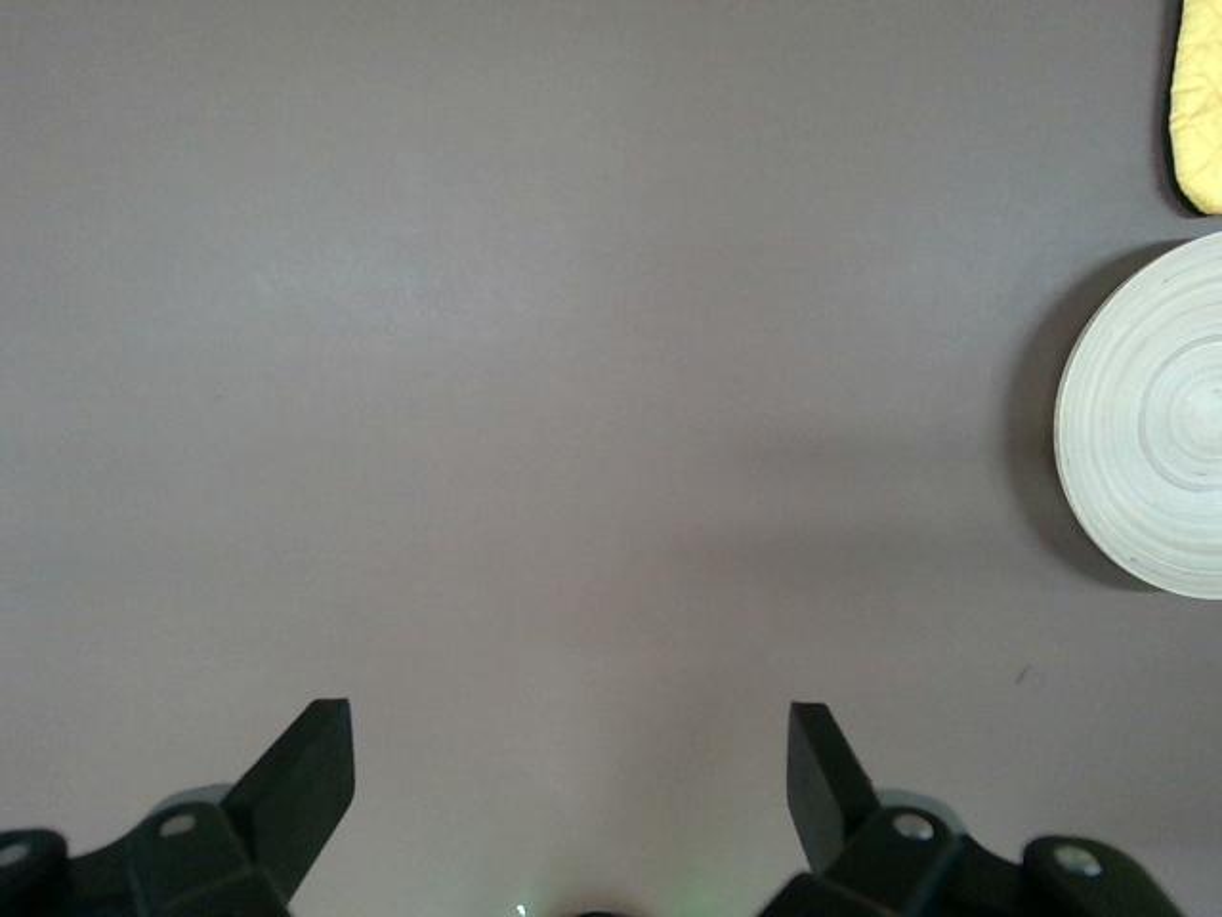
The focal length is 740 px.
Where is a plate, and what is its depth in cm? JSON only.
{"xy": [1138, 400], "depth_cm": 61.1}
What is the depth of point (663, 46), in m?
0.587
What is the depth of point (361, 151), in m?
0.601
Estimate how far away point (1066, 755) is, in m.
0.677
